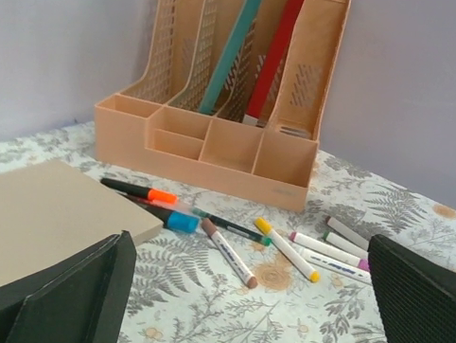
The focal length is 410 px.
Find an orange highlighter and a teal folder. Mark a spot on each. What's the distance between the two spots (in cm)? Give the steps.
Orange highlighter: pixel (145, 192), depth ≈ 54.7 cm
Teal folder: pixel (251, 7), depth ≈ 55.5 cm
Offset in the image plane ≈ 29.1 cm
Depth offset = 55.5 - 54.7 = 0.8 cm
Distance = sqrt(offset in the image plane^2 + depth offset^2) = sqrt(29.1^2 + 0.8^2) = 29.1 cm
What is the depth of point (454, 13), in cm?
67.0
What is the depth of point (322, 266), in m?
0.500
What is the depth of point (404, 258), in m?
0.114
